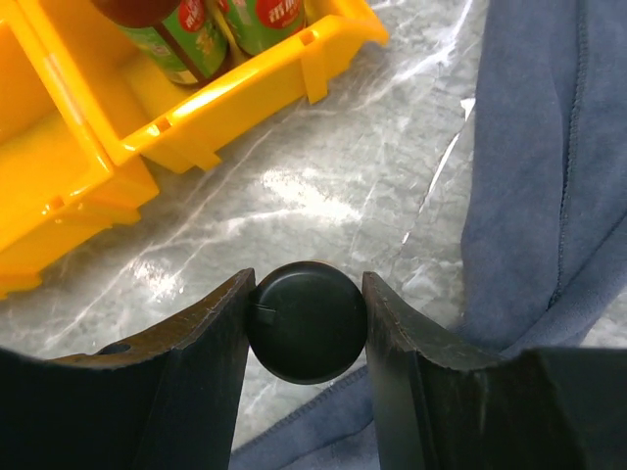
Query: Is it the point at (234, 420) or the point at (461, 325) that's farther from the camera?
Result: I think the point at (461, 325).
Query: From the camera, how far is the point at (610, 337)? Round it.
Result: The point at (610, 337) sits about 0.25 metres away.
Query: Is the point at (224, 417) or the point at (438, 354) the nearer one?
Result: The point at (438, 354) is nearer.
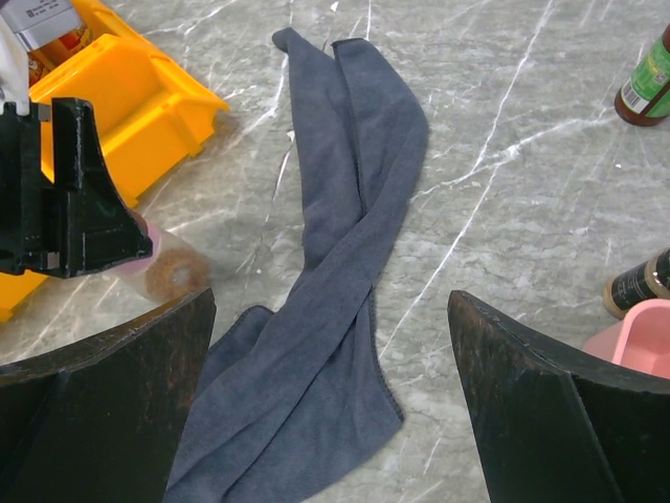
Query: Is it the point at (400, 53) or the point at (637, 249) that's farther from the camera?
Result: I think the point at (400, 53).
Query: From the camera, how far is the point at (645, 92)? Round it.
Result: The point at (645, 92) sits about 0.39 metres away.
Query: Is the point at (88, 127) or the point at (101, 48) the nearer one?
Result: The point at (88, 127) is nearer.
